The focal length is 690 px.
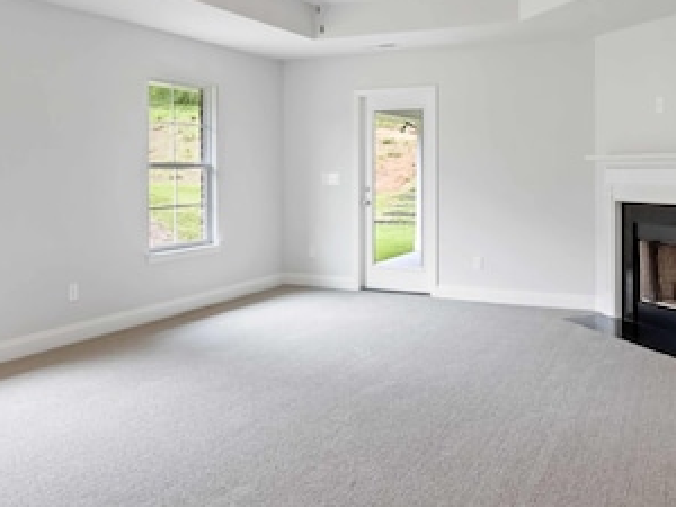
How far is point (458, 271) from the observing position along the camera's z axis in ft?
22.0

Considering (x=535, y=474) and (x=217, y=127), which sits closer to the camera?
(x=535, y=474)

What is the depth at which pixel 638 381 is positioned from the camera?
404 centimetres

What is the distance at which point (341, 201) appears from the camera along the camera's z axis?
23.9ft

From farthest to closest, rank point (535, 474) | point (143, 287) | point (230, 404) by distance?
1. point (143, 287)
2. point (230, 404)
3. point (535, 474)

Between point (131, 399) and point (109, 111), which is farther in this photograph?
point (109, 111)

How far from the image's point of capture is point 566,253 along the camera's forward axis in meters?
6.12

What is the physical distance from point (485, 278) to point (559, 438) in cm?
339

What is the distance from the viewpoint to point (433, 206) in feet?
22.2

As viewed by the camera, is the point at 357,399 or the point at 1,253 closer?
the point at 357,399

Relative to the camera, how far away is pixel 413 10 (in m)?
5.74

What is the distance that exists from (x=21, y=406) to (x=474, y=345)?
2.88 m

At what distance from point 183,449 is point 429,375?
1.65 m

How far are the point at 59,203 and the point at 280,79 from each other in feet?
10.2

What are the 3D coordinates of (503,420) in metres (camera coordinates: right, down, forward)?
(0.83, 0.83, 3.51)

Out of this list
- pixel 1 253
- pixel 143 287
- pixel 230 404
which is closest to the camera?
pixel 230 404

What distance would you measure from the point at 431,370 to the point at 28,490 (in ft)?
7.77

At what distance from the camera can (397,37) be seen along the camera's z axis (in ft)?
19.7

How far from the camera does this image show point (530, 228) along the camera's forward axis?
6.27 meters

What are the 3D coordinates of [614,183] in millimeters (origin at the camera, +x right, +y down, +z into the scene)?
(2291, -584, 5610)

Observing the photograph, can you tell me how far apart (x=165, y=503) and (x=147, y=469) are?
34cm

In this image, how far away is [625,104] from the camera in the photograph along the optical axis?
5.51m

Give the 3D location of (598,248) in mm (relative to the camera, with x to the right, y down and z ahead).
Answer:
(2268, -46, 5938)
